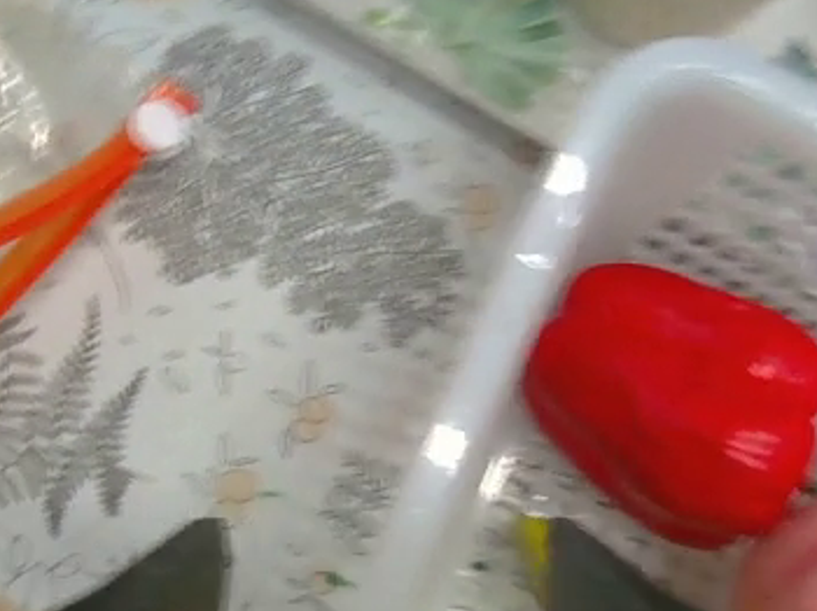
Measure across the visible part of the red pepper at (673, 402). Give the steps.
Physical span ~ 7.4 cm
Opposite edges: (630, 511), (718, 290)
Apparent span = sqrt((718 - 630)**2 + (511 - 290)**2) = 238 px
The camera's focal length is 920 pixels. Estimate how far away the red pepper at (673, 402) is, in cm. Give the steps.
Distance from the camera = focal length * physical span / apparent span = 920 * 7.4 / 238 = 28.6 cm
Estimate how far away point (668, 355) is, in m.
0.269
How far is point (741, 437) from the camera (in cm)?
26.3
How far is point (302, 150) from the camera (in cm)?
31.6
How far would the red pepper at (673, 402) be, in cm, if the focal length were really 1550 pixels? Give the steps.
Distance from the camera = focal length * physical span / apparent span = 1550 * 7.4 / 238 = 48.2 cm
